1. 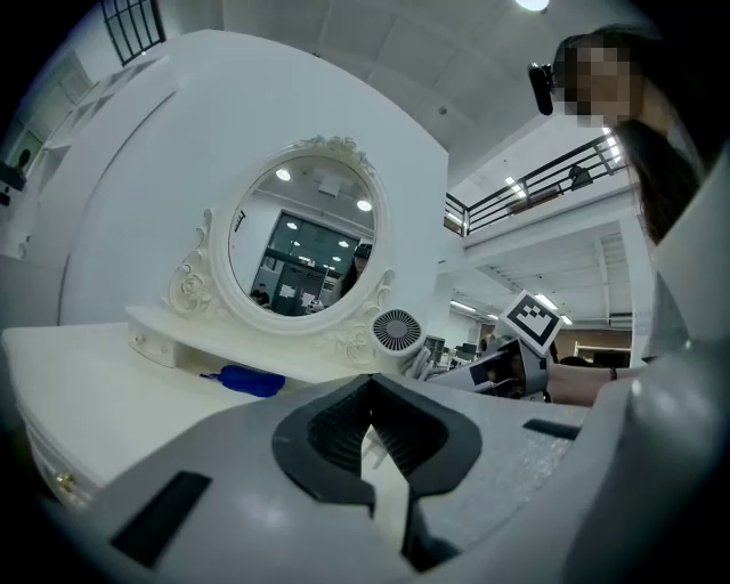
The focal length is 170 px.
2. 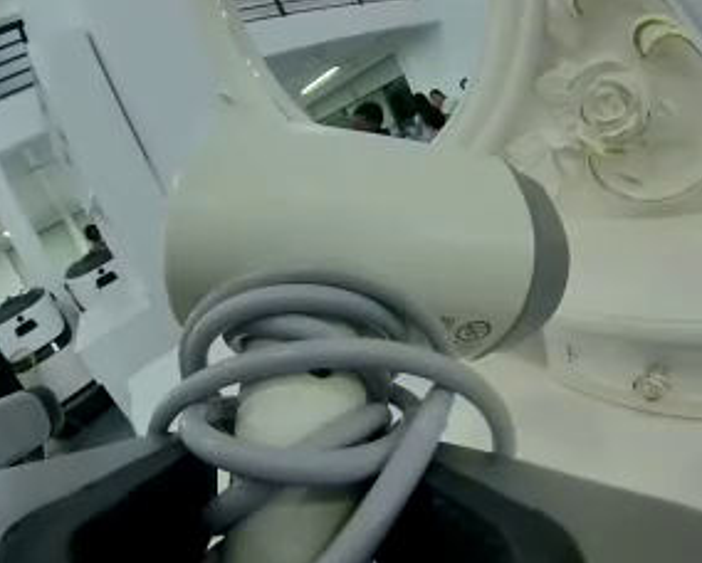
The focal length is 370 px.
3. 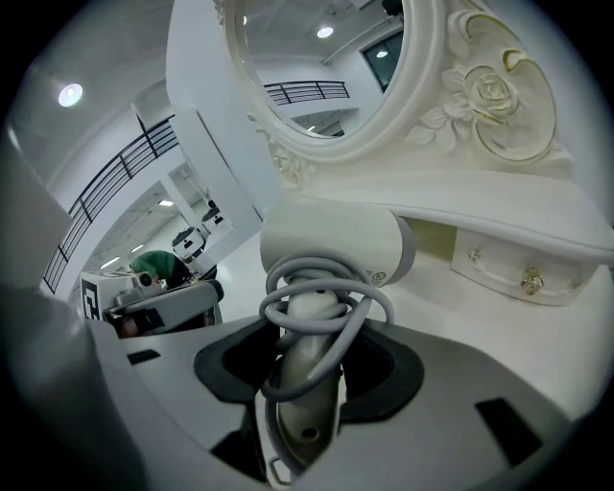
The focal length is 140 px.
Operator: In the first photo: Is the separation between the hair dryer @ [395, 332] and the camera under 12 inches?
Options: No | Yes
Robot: Yes
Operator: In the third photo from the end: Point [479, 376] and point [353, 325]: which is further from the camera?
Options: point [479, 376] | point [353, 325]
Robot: point [353, 325]
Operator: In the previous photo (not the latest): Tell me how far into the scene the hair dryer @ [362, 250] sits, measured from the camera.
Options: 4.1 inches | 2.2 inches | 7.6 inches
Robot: 4.1 inches
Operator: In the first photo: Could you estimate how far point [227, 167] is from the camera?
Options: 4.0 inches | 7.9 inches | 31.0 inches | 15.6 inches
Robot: 15.6 inches
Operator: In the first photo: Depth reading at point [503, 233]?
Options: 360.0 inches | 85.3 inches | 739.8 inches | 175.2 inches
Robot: 85.3 inches
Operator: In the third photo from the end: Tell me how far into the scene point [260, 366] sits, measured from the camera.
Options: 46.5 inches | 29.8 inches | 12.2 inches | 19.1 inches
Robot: 12.2 inches
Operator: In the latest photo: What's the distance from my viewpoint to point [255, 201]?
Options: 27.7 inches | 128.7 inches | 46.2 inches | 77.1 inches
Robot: 46.2 inches
